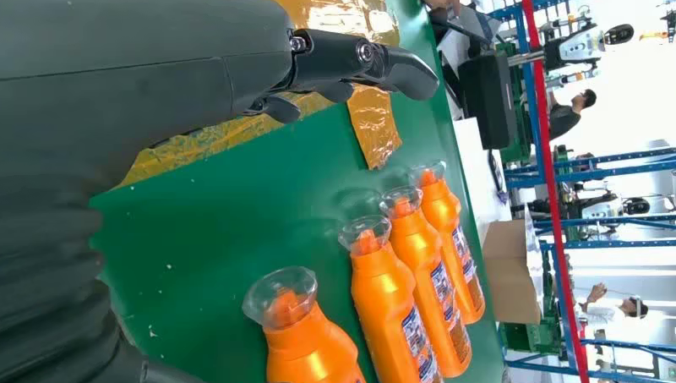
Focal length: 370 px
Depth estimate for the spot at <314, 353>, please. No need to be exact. 12 in
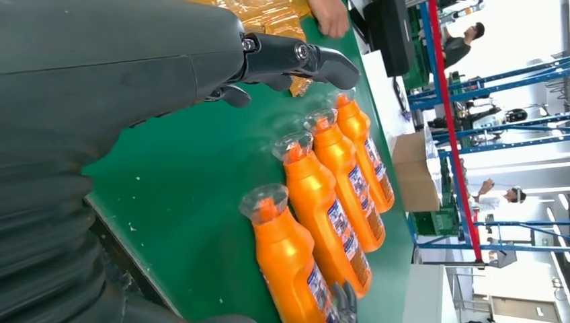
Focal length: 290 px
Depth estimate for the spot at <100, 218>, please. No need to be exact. 9 in
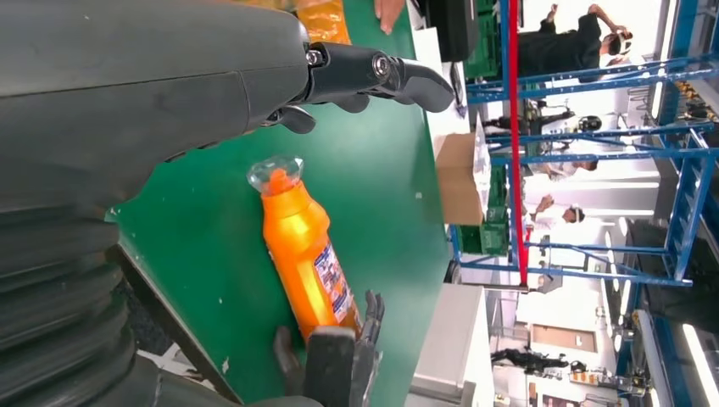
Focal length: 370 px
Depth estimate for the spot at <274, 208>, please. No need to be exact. 15 in
